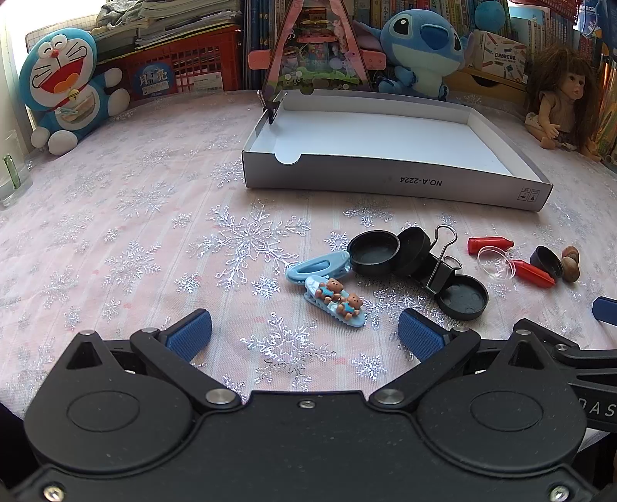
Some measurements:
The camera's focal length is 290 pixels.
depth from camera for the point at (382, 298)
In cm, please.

About 16.4 cm from the camera.

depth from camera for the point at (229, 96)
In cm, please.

About 46.3 cm from the camera.

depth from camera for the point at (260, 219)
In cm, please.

About 21.5 cm from the camera.

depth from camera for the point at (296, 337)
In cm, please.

About 14.6 cm from the camera.

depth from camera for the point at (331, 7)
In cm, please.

About 31.6 cm from the camera.

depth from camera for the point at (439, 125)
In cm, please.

About 36.6 cm from the camera.

